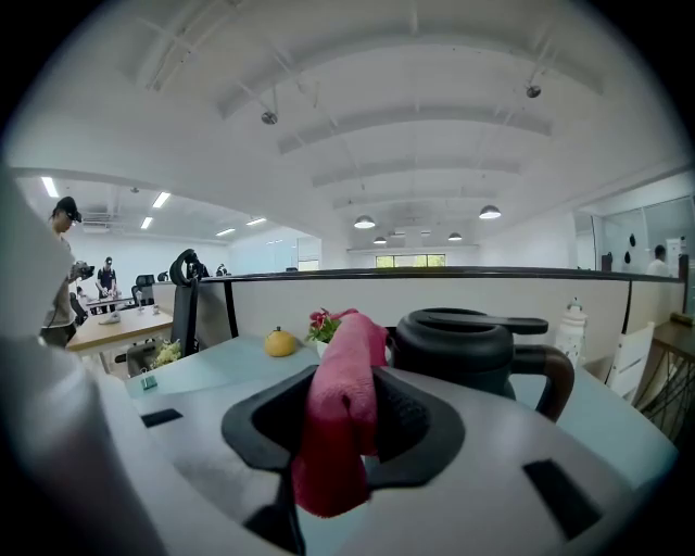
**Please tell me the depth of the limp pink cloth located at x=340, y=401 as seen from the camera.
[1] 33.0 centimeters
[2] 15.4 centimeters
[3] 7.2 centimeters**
3

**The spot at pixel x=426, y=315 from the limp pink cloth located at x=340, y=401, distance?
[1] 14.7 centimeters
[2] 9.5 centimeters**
2

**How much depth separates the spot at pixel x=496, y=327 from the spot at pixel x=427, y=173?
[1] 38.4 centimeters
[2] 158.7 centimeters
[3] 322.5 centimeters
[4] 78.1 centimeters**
3

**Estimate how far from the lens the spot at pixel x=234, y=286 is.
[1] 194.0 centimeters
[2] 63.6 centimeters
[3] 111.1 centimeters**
2

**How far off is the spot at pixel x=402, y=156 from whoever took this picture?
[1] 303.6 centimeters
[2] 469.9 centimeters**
1

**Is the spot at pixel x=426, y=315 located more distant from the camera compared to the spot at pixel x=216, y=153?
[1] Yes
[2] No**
2

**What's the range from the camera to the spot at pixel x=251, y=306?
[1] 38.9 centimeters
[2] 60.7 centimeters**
2

